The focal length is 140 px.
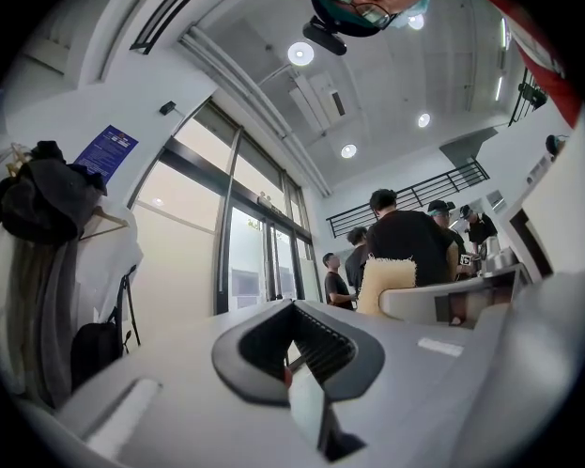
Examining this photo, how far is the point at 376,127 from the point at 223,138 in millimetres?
5020

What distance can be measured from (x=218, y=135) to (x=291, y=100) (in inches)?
89.14

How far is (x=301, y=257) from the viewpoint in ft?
10.475

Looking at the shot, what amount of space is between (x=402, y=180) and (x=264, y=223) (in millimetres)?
4838

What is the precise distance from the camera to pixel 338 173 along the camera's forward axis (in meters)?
5.342

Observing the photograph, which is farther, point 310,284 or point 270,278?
point 310,284

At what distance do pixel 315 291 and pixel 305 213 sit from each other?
2224mm

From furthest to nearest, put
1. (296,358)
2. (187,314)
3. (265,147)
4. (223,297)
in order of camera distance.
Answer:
(265,147) > (296,358) > (223,297) > (187,314)

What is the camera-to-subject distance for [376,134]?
4131 mm

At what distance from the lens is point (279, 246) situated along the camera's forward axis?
8.083 feet

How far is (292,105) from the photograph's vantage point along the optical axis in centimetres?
290.7

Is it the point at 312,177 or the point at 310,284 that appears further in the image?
the point at 312,177

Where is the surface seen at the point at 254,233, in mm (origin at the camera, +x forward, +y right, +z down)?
(2038, -554, -7)

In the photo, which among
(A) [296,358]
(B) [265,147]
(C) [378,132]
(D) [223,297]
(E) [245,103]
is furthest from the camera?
(C) [378,132]

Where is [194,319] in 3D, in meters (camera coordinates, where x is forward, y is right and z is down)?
(0.957, -0.831, 0.744)

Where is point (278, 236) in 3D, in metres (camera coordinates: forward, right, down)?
(2.568, -0.258, 0.043)

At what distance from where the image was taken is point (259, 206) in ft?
7.205

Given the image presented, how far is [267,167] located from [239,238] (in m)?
2.208

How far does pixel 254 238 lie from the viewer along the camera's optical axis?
78.83 inches

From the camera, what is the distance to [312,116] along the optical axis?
302.5 centimetres

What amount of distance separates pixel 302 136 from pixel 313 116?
0.955m

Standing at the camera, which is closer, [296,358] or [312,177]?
[296,358]

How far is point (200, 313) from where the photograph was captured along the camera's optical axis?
1.025m
